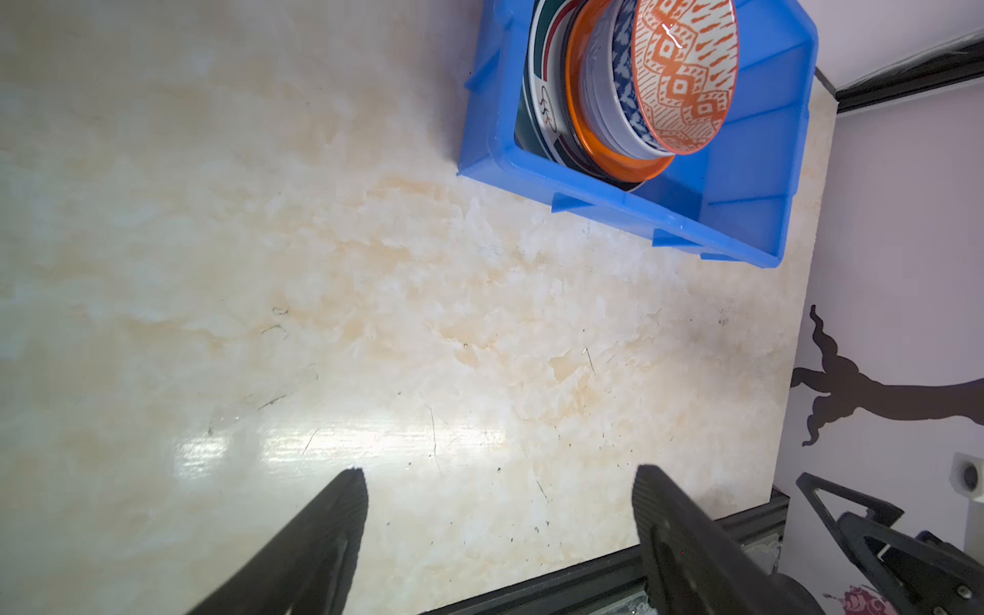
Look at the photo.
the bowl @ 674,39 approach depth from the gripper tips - 0.267 m
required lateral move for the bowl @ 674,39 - Right
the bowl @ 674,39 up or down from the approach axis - Up
